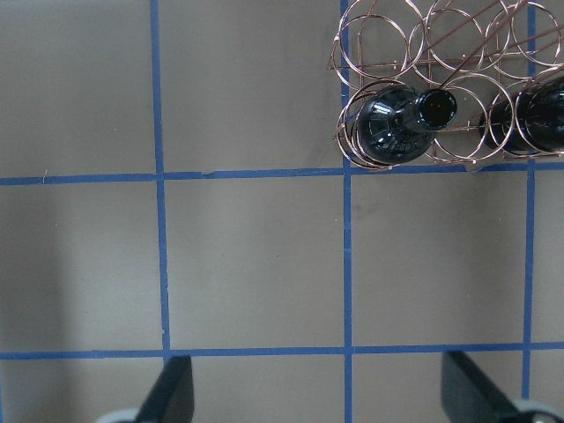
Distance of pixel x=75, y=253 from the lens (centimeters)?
The camera is 54.2 centimeters from pixel x=75, y=253.
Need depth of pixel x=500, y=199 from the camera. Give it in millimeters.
528 millimeters or so.
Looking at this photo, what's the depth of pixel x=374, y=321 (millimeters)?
Close to 543 millimeters.
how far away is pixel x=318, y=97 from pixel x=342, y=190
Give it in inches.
Just about 4.9 inches.
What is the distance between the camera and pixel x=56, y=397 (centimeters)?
55.8 centimeters or so.
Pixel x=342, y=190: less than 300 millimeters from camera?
Nope.
